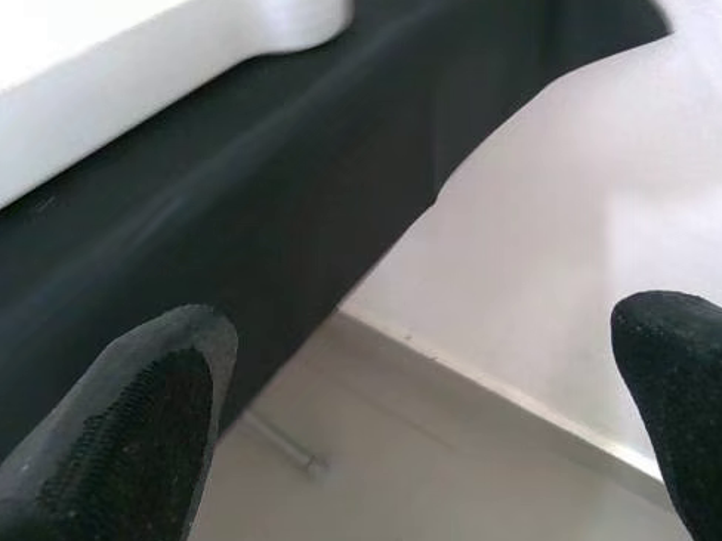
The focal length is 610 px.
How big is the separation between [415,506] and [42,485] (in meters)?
0.849

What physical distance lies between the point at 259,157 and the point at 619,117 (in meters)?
0.371

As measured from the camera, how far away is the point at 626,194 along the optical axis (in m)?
0.535

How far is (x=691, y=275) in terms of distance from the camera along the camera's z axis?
55.7cm

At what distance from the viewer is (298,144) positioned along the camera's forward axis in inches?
9.38

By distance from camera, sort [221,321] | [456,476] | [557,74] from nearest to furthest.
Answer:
[221,321]
[557,74]
[456,476]

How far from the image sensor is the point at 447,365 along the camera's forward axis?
3.087 ft

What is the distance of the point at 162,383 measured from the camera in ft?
0.252

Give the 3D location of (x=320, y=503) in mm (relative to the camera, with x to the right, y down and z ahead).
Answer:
(-55, 323, 852)

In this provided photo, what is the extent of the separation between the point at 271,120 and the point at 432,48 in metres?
0.110

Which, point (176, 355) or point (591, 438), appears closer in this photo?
point (176, 355)

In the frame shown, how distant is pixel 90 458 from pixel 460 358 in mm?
872

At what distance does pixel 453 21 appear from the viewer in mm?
306

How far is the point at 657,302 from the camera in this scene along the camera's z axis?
3.65 inches

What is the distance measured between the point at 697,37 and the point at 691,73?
2.7 cm

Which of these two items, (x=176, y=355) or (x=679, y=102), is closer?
(x=176, y=355)

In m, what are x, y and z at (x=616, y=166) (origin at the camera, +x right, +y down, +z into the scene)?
(0.224, -0.092, 0.520)

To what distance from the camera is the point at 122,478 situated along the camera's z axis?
6.7 cm

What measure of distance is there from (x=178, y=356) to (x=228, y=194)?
0.142m

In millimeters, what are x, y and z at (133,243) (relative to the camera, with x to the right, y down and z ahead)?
(-71, -9, 192)

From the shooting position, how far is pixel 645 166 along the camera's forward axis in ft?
1.655

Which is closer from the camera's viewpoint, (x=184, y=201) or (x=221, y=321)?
(x=221, y=321)

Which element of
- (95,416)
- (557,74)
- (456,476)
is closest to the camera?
(95,416)
